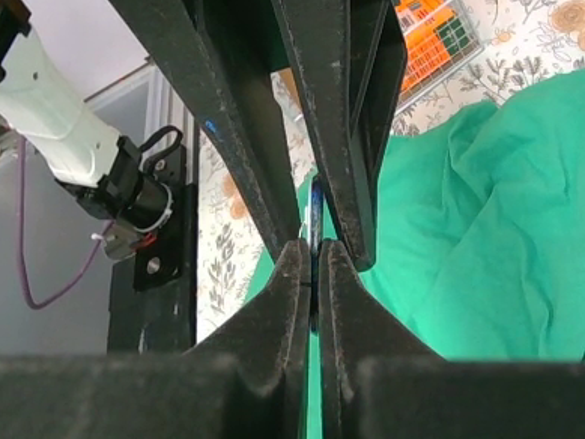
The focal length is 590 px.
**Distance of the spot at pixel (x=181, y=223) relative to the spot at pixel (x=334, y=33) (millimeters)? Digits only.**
605

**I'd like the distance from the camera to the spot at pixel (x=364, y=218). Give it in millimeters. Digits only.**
159

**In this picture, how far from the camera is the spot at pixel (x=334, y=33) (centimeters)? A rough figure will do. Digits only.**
13

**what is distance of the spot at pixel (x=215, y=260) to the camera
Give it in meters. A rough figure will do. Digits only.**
0.67

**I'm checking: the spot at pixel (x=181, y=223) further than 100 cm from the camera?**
No.

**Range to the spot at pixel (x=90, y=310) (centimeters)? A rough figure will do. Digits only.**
75

